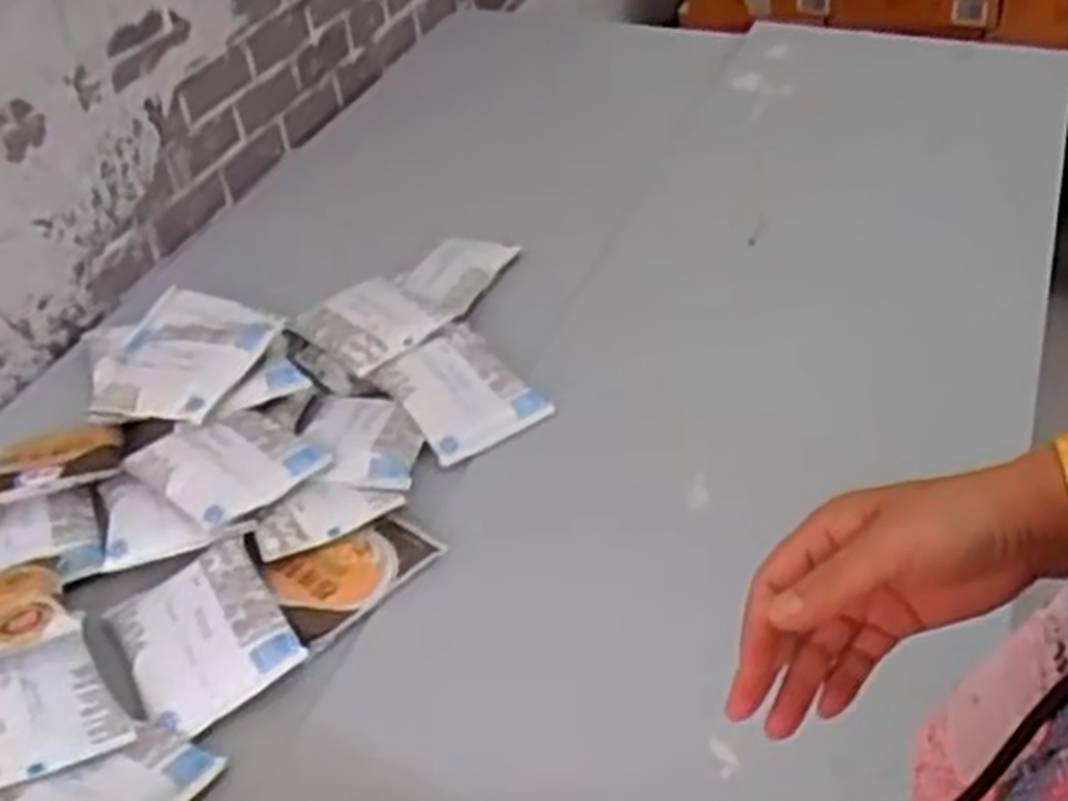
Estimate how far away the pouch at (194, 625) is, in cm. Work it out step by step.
Endpoints: (134, 685), (274, 597)
Real span ≈ 10.4 cm
Span in pixels = √((274 - 134)² + (685 - 597)²) = 165 px
Focal length ≈ 1180 px
Distance = focal length × real span / span in pixels = 1180 × 10.4 / 165 = 74.4 cm
